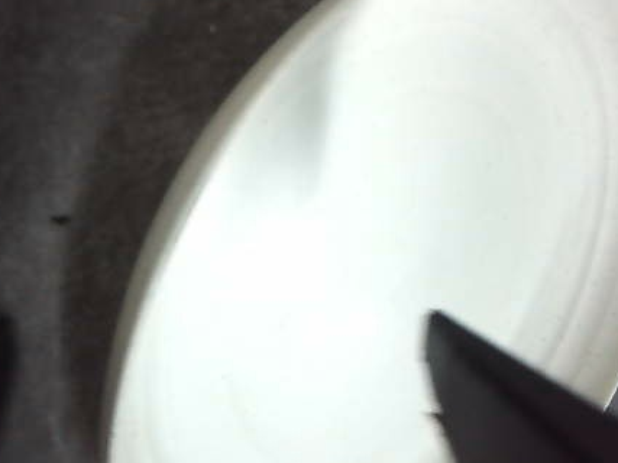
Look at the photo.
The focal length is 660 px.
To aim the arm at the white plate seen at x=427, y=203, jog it 55 millimetres to the right and 1 millimetre up.
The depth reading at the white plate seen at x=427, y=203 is 177 millimetres.
